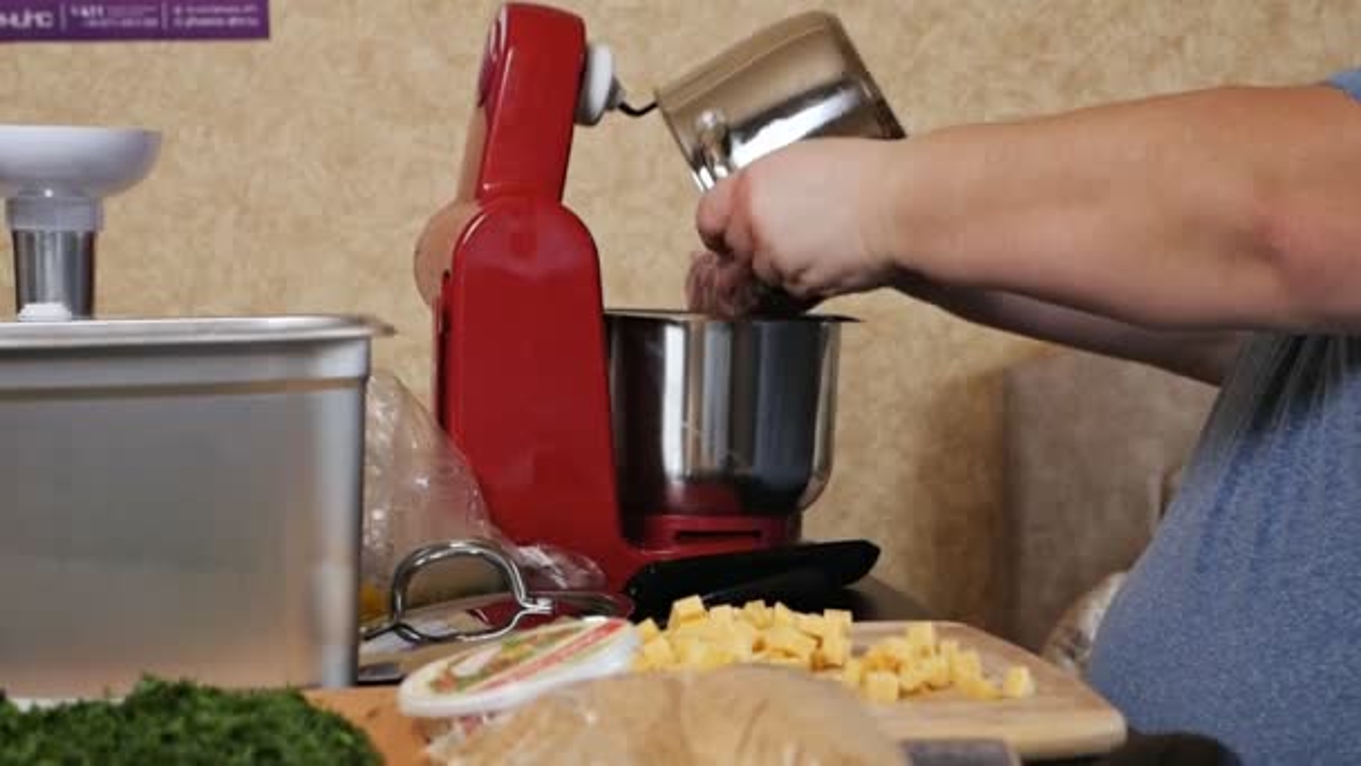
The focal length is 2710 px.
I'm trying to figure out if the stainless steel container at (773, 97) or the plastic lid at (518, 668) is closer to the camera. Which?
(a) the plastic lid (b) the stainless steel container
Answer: (a) the plastic lid
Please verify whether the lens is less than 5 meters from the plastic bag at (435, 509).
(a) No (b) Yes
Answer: (b) Yes
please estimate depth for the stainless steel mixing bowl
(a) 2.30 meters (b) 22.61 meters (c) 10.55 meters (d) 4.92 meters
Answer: (a) 2.30 meters
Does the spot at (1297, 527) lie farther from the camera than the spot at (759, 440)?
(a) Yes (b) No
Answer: (b) No
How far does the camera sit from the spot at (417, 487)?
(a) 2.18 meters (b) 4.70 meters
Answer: (a) 2.18 meters
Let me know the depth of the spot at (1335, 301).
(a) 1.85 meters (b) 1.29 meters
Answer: (a) 1.85 meters
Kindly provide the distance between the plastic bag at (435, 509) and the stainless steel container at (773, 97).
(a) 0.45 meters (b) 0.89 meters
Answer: (a) 0.45 meters
